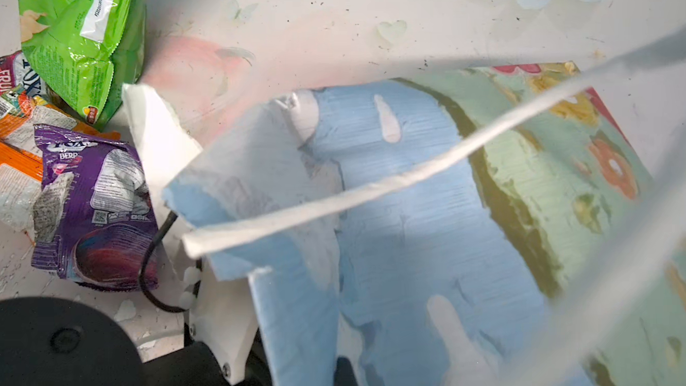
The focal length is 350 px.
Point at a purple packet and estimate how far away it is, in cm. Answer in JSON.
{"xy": [92, 211], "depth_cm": 31.1}
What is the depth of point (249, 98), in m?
0.394
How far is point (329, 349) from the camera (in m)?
0.088
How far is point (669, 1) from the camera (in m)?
0.370
